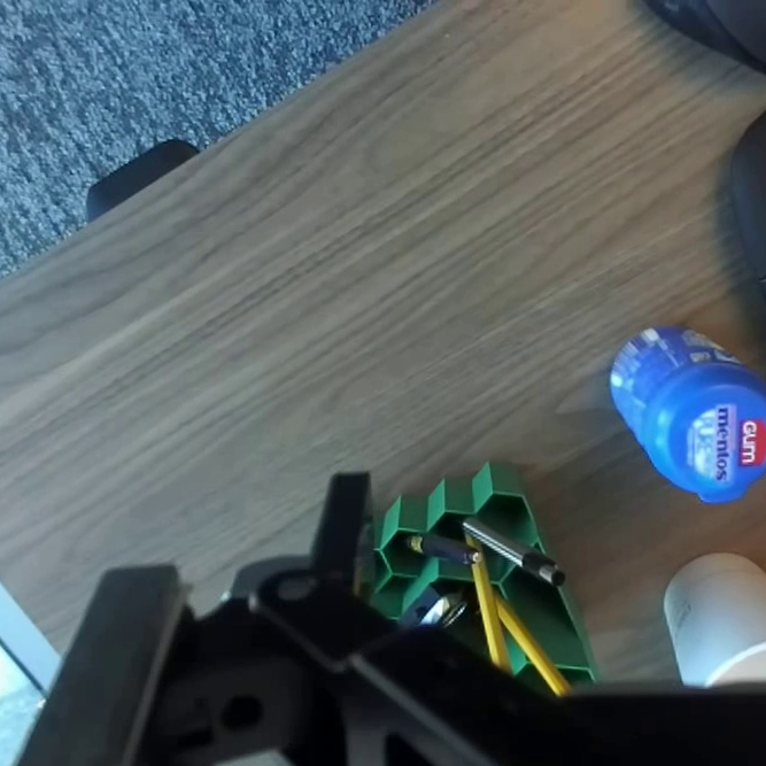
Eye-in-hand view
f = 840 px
Q1. How much is the width of the bottle at (695, 415), in cm?
A1. 5.4 cm

Q2. Range to the bottle at (695, 415), in cm?
A2. 33.7 cm

